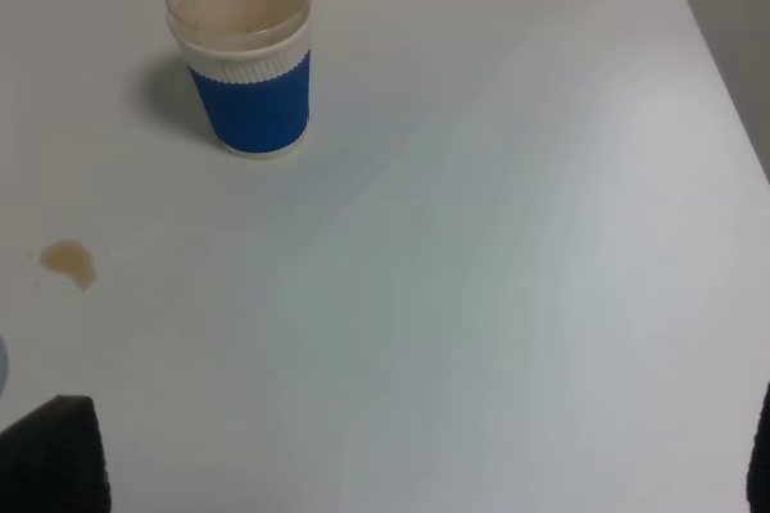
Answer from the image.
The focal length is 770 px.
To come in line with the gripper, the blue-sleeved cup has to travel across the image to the right.
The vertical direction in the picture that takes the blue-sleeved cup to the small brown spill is down.
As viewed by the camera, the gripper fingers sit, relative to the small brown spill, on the right.
